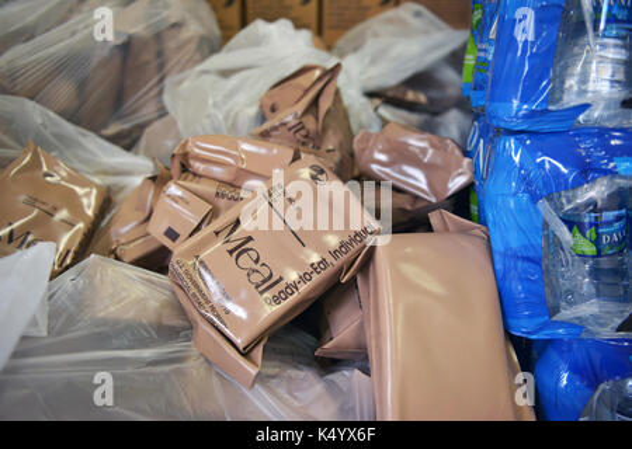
Side to side, the width of the water bottle label at pixel (598,233) is about 6.3 centimeters.
Straight-line distance, the water bottle label at pixel (598,233) to the brown mre pouch at pixel (413,162): 27.4 centimeters.
From the sealed foil food packet at pixel (267,263) to the plastic bag at pixel (252,79) it is 46.2 centimeters.
